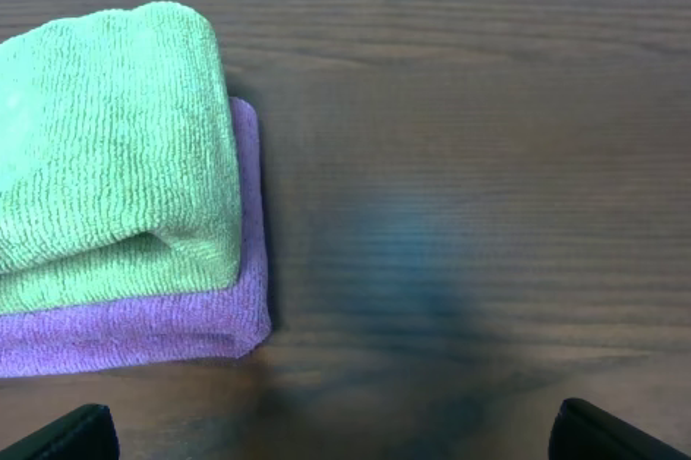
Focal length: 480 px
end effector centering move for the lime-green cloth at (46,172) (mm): left 79, then up 34
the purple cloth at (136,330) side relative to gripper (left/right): left
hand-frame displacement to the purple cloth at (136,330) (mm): left 66, then down 26, then forward 69
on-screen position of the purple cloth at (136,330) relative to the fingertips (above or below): above
